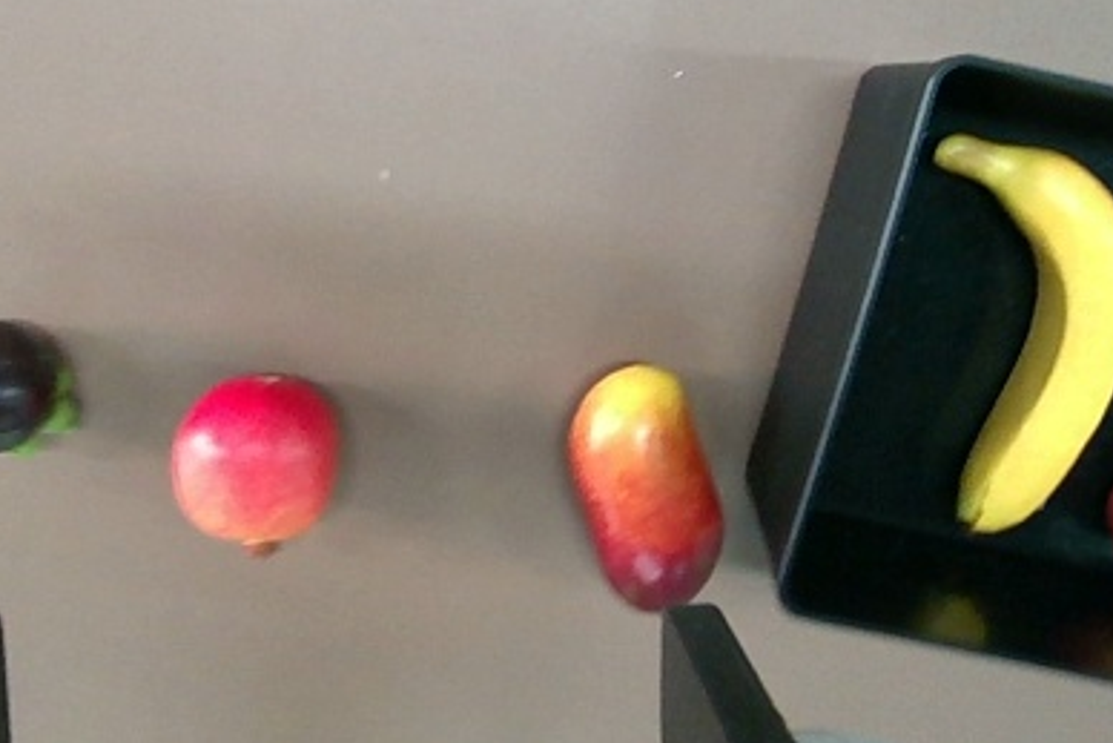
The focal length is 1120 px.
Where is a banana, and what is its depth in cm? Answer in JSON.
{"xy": [1080, 337], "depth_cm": 48.9}
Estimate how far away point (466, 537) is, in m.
0.58
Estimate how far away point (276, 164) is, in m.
0.54
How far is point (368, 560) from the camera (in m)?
0.58
